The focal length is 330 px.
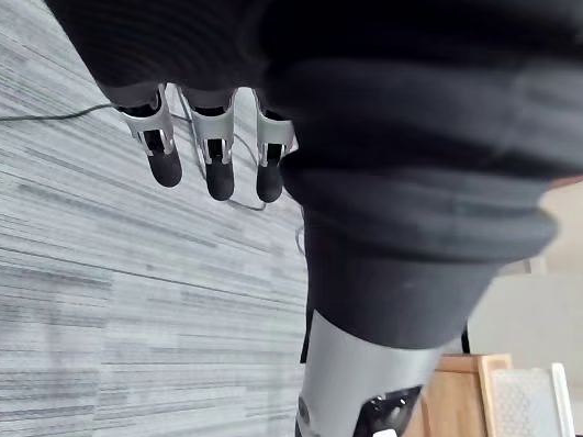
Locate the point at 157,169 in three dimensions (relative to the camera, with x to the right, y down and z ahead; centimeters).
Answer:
(-6.7, -2.4, 16.7)

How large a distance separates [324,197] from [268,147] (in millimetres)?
104

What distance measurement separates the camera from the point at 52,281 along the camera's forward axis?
53.3 centimetres

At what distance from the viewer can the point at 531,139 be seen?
0.06 meters

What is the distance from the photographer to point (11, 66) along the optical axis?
0.56 meters

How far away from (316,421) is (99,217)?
642mm

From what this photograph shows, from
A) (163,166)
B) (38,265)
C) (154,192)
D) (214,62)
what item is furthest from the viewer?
(154,192)

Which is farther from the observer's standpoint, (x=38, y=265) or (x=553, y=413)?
(x=553, y=413)

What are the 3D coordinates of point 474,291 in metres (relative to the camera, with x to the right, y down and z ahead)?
(0.039, 0.016, 0.071)

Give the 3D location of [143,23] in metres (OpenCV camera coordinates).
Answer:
(-0.031, -0.041, 0.072)

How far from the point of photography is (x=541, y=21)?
0.153 feet

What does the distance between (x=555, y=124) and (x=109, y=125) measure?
0.75m

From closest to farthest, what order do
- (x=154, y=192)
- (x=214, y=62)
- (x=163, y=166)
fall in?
(x=214, y=62)
(x=163, y=166)
(x=154, y=192)

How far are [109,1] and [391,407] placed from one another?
4.23 inches

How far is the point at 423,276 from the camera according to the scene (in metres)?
0.06

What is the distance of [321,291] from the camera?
0.07 m

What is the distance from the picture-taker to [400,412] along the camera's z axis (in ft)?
0.27

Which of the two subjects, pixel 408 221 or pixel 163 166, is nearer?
pixel 408 221

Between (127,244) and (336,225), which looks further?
(127,244)

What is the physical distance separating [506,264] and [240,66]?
71mm

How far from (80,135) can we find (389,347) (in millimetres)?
712

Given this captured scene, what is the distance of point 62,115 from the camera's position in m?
0.60

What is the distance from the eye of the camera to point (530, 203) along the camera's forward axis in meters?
0.06
